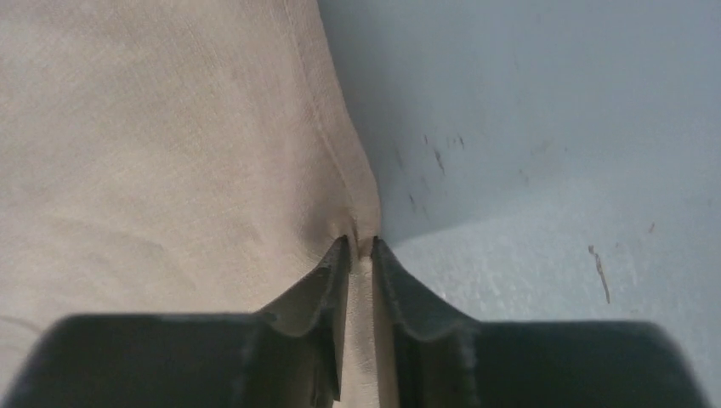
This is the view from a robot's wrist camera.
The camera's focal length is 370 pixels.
To reach the cloth @ x=189, y=183, the hand has to go left.
The cloth @ x=189, y=183 lies ahead of the gripper tips, along the gripper axis, by 3.1cm.
